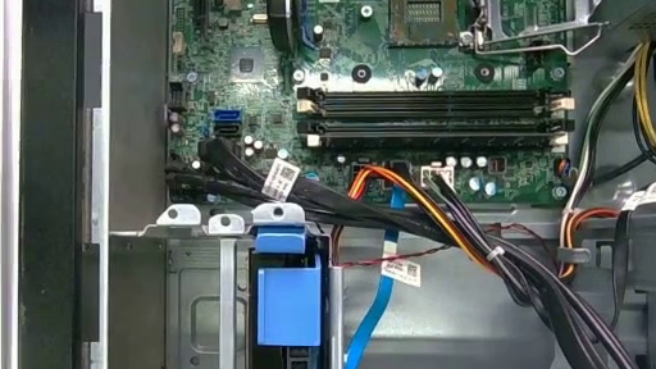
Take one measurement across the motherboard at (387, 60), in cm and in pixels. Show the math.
Real size ≈ 24.5 cm
Edge pixels: (169, 60), (566, 60)
Apparent size = 566 − 169 = 397 px
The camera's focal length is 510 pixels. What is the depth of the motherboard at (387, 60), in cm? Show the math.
Depth = focal length × real size ÷ apparent size = 510 × 24.5 ÷ 397 = 31.5 cm
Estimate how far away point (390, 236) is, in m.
0.270
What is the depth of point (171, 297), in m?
0.325
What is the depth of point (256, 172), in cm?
25.4
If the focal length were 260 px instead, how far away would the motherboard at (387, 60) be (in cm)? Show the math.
Depth = focal length × real size ÷ apparent size = 260 × 24.5 ÷ 397 = 16.0 cm
